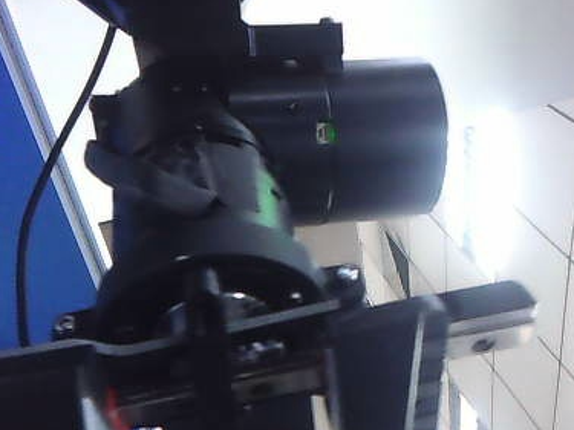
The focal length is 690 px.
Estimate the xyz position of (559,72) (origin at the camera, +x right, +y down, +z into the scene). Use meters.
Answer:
(0.743, -0.387, 1.911)

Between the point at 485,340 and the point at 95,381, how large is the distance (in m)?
0.10

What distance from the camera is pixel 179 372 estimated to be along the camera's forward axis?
18.4 centimetres

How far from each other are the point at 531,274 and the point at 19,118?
2.54 m

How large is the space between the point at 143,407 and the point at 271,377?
0.04 meters

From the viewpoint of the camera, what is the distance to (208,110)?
24.5cm

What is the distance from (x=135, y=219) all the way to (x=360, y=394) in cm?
9.1

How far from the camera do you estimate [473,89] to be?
189.1cm

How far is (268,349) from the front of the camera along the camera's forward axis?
0.615 feet

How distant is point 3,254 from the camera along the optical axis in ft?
2.30

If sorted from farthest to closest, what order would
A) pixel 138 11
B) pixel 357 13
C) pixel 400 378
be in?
pixel 357 13
pixel 138 11
pixel 400 378

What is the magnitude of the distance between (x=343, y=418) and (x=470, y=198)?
316.8cm

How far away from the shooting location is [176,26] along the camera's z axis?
255 millimetres

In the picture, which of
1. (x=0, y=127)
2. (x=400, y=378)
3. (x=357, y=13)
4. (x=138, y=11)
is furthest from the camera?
(x=357, y=13)

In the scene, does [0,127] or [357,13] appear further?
[357,13]

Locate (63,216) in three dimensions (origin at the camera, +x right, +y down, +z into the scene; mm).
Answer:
(-220, 2, 691)

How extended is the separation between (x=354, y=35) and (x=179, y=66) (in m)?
1.56

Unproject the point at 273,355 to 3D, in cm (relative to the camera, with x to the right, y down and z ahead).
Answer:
(-0.4, 3.8, 18.7)

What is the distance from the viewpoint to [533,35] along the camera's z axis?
1.84 metres

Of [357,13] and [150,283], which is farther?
[357,13]

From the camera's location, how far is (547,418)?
9.646 ft

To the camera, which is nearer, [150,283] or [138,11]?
[150,283]

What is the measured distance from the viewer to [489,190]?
9.924 feet
